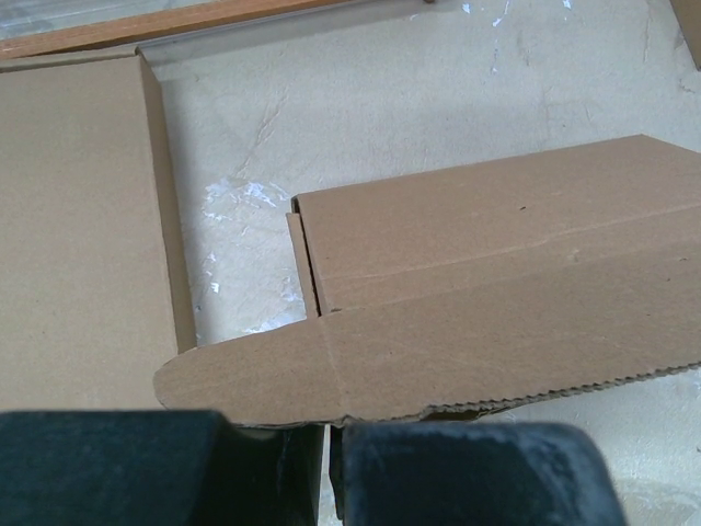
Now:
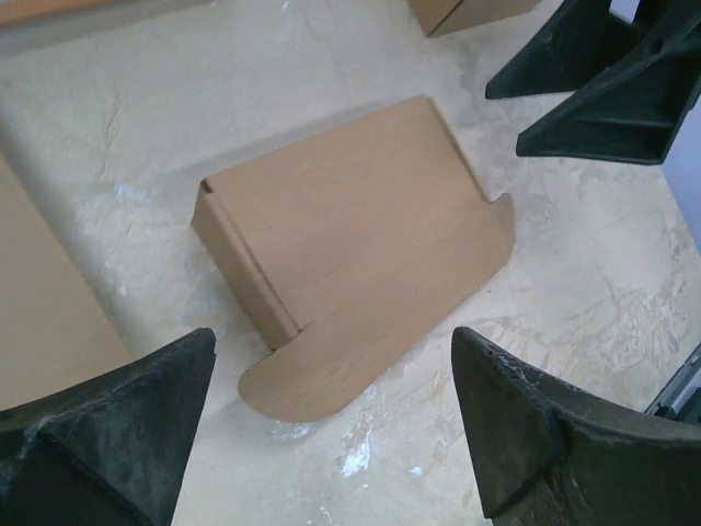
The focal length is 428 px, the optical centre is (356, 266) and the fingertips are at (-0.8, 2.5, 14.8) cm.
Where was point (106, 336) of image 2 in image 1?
[161, 326]
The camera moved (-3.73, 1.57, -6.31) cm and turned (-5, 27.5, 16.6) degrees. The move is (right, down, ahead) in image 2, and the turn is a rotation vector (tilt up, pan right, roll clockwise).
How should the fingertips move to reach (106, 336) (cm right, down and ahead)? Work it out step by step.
Same point in image 1: (161, 326)
Lens distortion: small
Without the rotation = (161, 326) rotated by (5, -27.5, -16.6) degrees = (-141, 420)
Disparity in x = -141 − 106 = -247 px
Pixels from centre = -141 − 356 = -497 px
Depth = (focal length × move right − pixels from centre × move ahead) ÷ disparity = (428 × (-3.73) − (-497) × (-6.31)) ÷ (-247) = (-1596.44 − 3136.07) ÷ (-247) = -4732.51 ÷ (-247) = 19.2 cm
Right of the camera = (x − centre x) × depth ÷ focal length = (106 − 356) × 19.2 ÷ 428 = -11.2 cm
Down from the camera = (y − centre y) × depth ÷ focal length = (336 − 266) × 19.2 ÷ 428 = 3.1 cm
From the fingertips = (right, down, depth) − fingertips = (-11.2, 3.1, 19.2) − (-0.8, 2.5, 14.8) = (-10.4, 0.6, 4.4) cm
Between the fingers? no
